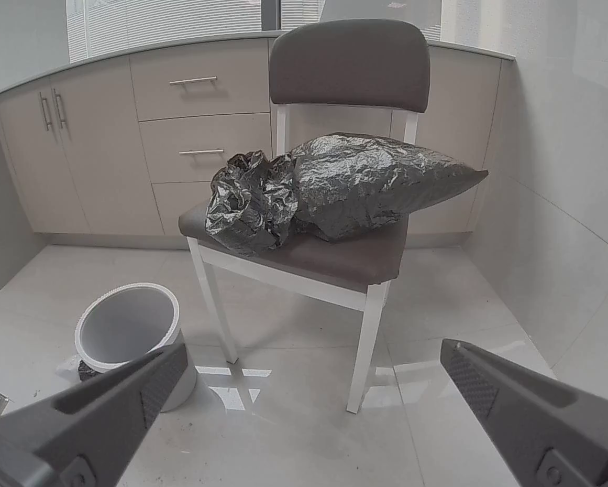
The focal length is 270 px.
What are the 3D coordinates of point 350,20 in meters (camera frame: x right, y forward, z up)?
(0.104, 0.482, 0.497)

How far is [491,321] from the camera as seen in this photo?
2.524ft

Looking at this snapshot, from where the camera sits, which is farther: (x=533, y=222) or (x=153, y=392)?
(x=533, y=222)

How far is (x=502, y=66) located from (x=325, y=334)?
3.355 feet

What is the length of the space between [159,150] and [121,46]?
82.7 centimetres

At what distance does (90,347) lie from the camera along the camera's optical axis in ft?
1.556

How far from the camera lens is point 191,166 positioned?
2.795ft

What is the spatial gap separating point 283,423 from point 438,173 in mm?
603

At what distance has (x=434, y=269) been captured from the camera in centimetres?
100.7

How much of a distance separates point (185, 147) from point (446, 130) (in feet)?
2.843

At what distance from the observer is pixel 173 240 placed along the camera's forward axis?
109.1 centimetres

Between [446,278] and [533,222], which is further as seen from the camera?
[446,278]

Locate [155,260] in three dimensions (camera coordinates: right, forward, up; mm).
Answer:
(-621, 1058, -80)

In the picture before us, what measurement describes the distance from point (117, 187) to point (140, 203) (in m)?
0.110

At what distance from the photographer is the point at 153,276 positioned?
0.982 m

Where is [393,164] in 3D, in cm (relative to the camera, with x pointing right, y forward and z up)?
(11.5, 32.9, 10.0)

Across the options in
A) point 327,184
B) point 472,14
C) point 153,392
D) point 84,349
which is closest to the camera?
point 153,392

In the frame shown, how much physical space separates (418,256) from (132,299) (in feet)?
3.317

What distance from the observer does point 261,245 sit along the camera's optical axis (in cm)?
34.4

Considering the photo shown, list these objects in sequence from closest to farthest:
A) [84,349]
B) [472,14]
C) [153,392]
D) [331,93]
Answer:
[153,392] < [84,349] < [331,93] < [472,14]

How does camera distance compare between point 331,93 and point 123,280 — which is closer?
point 331,93

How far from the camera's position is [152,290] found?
0.585 metres

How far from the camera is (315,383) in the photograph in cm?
65.5
